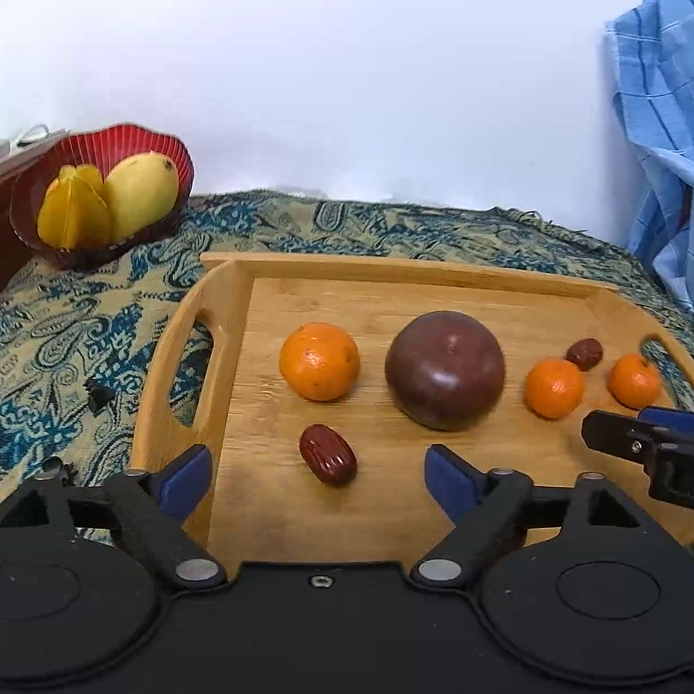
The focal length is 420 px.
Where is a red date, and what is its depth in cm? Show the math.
Location: (327, 454)
Endpoints: (306, 428), (349, 482)
Apparent span = √((349 - 306)² + (482 - 428)²) = 69 px
Physical span ≈ 3.1 cm
Distance = focal length × physical span / apparent span = 420 × 3.1 / 69 = 18.9 cm
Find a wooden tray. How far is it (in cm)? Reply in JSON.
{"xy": [266, 509], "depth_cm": 17.4}
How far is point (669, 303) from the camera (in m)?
0.385
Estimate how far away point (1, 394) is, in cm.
22.0
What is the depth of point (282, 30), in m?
0.452
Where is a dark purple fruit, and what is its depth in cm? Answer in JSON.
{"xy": [444, 364], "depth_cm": 19.1}
